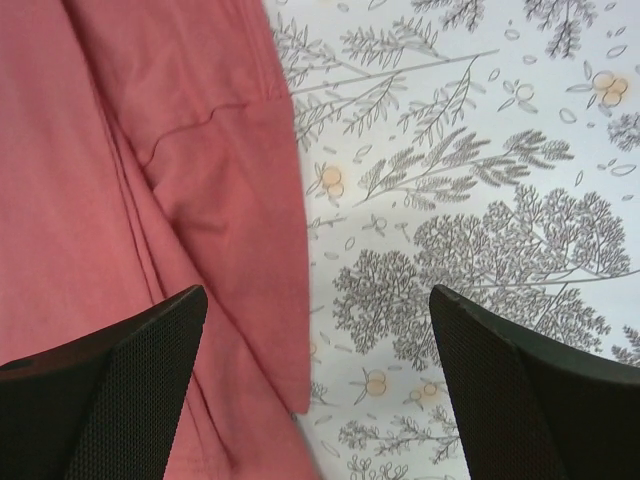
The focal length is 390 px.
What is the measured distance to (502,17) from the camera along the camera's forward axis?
0.193m

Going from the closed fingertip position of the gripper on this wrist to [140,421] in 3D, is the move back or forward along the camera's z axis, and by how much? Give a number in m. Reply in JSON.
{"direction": "back", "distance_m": 0.053}

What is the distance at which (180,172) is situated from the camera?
21.5 cm

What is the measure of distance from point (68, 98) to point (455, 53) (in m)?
0.215

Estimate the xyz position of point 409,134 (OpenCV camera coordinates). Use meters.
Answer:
(0.047, -0.057, 0.205)

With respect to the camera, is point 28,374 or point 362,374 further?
point 362,374

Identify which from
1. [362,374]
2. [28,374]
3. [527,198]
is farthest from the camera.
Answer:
[362,374]

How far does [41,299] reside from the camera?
0.239m

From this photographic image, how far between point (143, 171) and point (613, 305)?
262mm

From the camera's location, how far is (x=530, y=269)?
205mm

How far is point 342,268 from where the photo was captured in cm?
21.7

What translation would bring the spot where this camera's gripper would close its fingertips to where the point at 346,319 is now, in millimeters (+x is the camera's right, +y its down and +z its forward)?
(16, 23, 71)

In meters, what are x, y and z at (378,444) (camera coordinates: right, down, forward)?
(0.034, 0.116, 0.226)

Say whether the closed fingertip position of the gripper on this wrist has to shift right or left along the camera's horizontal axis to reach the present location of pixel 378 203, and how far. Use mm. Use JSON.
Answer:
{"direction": "right", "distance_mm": 32}

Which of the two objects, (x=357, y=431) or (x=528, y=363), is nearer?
(x=528, y=363)

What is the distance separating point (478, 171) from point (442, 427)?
143mm

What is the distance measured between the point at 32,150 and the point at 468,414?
0.872 ft

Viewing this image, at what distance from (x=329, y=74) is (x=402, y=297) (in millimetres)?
125

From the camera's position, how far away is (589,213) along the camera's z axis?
199 mm

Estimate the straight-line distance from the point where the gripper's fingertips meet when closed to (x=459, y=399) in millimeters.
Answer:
60

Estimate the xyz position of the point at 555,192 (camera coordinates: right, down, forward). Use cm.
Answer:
(12.0, -2.7, 19.9)

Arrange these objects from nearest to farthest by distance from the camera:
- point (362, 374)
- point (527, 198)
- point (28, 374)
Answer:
1. point (28, 374)
2. point (527, 198)
3. point (362, 374)

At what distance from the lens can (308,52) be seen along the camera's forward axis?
20.6cm

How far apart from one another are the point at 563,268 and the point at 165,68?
0.786 feet

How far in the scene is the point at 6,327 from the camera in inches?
9.60

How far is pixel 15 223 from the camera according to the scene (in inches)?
9.36

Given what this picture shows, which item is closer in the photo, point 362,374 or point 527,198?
point 527,198
